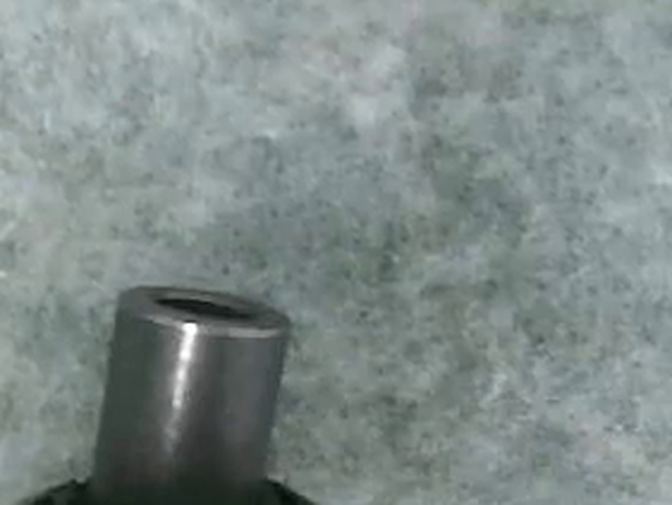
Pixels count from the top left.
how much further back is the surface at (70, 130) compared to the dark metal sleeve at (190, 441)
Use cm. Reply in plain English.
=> The depth of the surface at (70, 130) minus the depth of the dark metal sleeve at (190, 441) comes out to 2.2 cm.
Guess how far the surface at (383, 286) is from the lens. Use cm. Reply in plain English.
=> The range from the camera to the surface at (383, 286) is 14.5 cm.
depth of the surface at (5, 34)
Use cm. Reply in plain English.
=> From the viewpoint of this photo, the surface at (5, 34) is 13.5 cm away.
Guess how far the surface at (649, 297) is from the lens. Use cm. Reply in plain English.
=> The camera is separated from the surface at (649, 297) by 15.4 cm.
